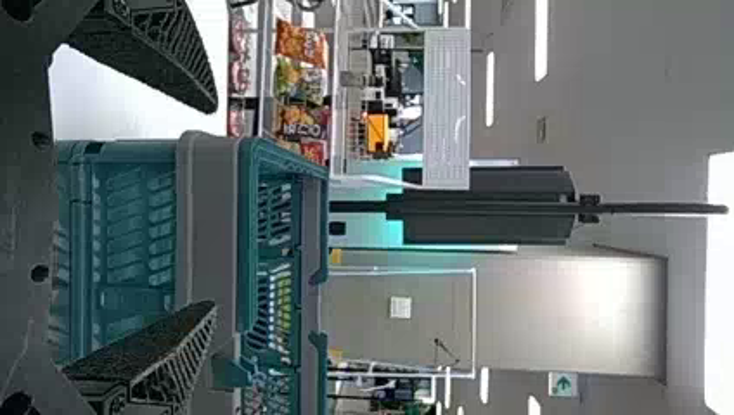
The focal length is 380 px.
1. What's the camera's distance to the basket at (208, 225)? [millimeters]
Close to 290 mm.
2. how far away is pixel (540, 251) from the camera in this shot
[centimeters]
238.3 cm or so.
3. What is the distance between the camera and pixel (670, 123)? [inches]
87.4 in or so.
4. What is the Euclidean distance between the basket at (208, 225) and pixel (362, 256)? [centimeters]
It's about 206.4 cm.
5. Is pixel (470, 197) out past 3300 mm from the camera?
no
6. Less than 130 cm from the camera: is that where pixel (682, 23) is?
no
